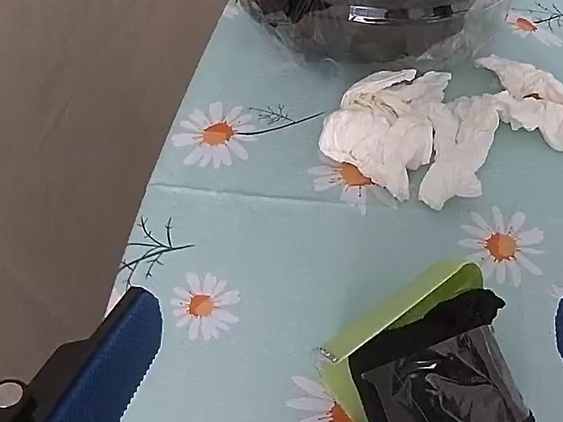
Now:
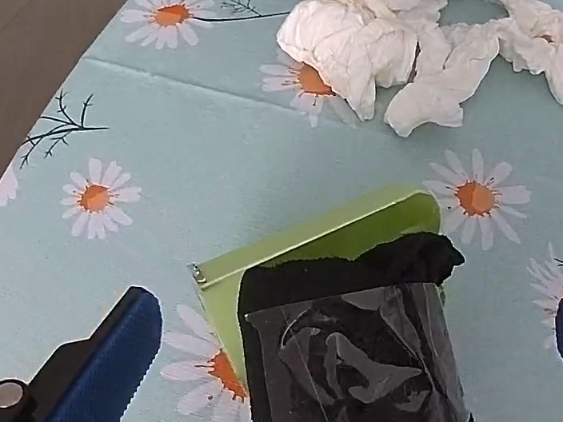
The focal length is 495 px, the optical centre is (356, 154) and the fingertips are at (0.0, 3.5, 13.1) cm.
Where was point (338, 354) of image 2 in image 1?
[435, 388]
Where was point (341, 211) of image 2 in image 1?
[412, 287]
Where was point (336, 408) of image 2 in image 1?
out of view
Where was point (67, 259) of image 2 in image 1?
[192, 360]
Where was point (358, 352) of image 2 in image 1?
[447, 383]
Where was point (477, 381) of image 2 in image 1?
[530, 386]
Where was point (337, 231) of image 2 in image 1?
[416, 304]
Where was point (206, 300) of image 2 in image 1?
[323, 370]
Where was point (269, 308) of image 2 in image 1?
[377, 367]
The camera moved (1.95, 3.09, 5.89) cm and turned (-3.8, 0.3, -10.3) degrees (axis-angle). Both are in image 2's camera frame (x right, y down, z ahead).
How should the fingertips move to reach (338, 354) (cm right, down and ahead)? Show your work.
Same point in image 1: (435, 388)
Lens distortion: too large to triangulate
Depth: about 13.3 cm
Right of the camera: about -0.5 cm
Down from the camera: about 5.7 cm
Offset = (right, down, depth) - fingertips = (-0.5, 5.7, 13.3) - (0.0, 3.5, 13.1) = (-0.5, 2.2, 0.2) cm
Between the fingers? no
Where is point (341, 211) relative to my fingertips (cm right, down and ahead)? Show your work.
Same point in image 1: (412, 287)
Lens distortion: too large to triangulate
Depth: about 15.7 cm
Right of the camera = (x - centre x) * depth / focal length = (341 - 356) * 15.7 / 495 = -0.5 cm
Down from the camera = (y - centre y) * depth / focal length = (211 - 154) * 15.7 / 495 = 1.8 cm
Offset = (right, down, depth) - fingertips = (-0.5, 1.8, 15.7) - (0.0, 3.5, 13.1) = (-0.5, -1.7, 2.6) cm
Between the fingers? no
